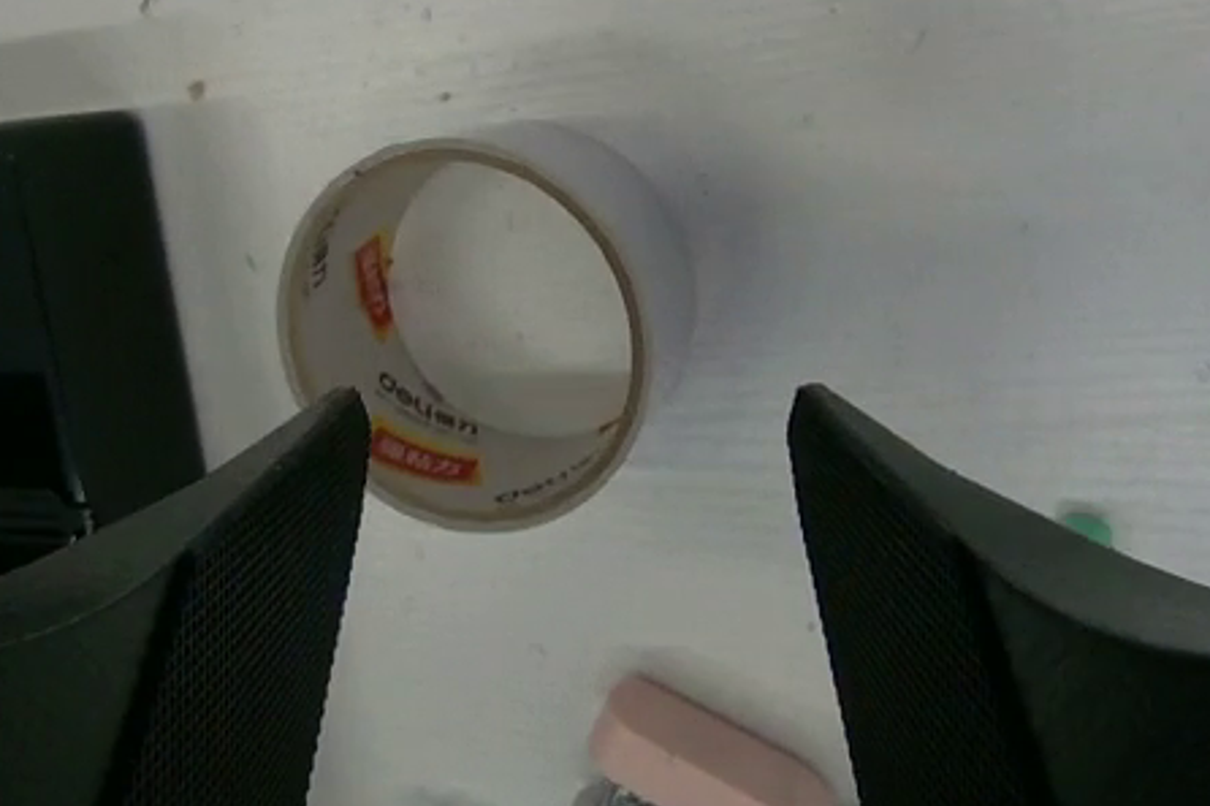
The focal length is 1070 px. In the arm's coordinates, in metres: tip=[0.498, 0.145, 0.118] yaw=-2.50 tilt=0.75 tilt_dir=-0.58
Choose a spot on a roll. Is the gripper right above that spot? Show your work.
Roll: at (476, 440)
Spot straight below the gripper: (720, 258)
Gap right in the picture: about -0.058 m
Gap up in the picture: about -0.047 m
Picture right, in the arm's axes = (cos(yaw), sin(yaw)) = (cos(-2.50), sin(-2.50)) = (-0.801, -0.598)
Picture up, in the arm's axes = (-sin(yaw), cos(yaw)) = (0.598, -0.801)
Move = gap right * picture right + gap up * picture up = -0.058 * (-0.801, -0.598) + (-0.047) * (0.598, -0.801) = (0.018, 0.072) m
Goal = tip + move = (0.498, 0.145) + (0.018, 0.072) = (0.516, 0.217) m
Distance to move = sqrt(0.018^2 + 0.072^2) = 0.074 m
Lined up (within 0.02 m)? 0.074 >= 0.02, so no
